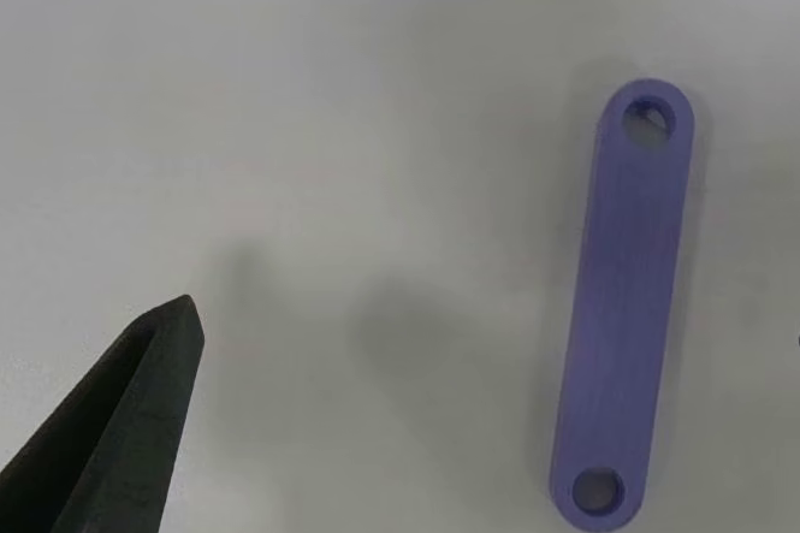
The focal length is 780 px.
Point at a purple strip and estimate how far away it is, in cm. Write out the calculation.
Pixel: (624, 302)
Opposite edges: (591, 532), (654, 80)
Size in pixels = sqrt((654 - 591)^2 + (532 - 80)^2) = 456 px
True size ≈ 8.7 cm
Distance = focal length * true size / size in pixels = 780 * 8.7 / 456 = 14.9 cm
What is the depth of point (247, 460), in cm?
15.7
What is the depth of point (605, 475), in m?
0.155
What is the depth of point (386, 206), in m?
0.156
